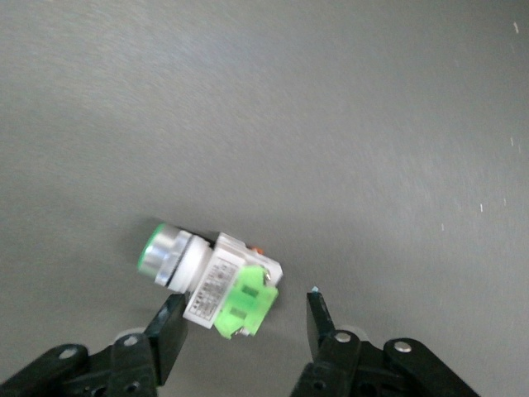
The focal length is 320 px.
How far must the end effector travel sideways and vertically to aim directly at the green button at x=211, y=277? Roughly is fine. Answer in a sentence. You'd go 16 mm left and 28 mm up.
Give the depth of the green button at x=211, y=277 relative to the camera. Roughly is fine. Tell me briefly. Looks like 151 mm.
